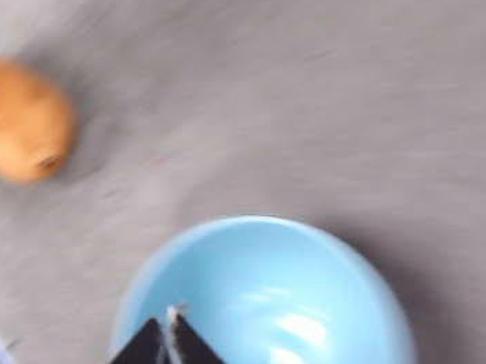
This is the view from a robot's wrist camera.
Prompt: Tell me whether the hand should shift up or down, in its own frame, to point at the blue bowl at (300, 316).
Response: Down

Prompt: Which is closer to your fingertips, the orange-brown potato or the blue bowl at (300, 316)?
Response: The blue bowl

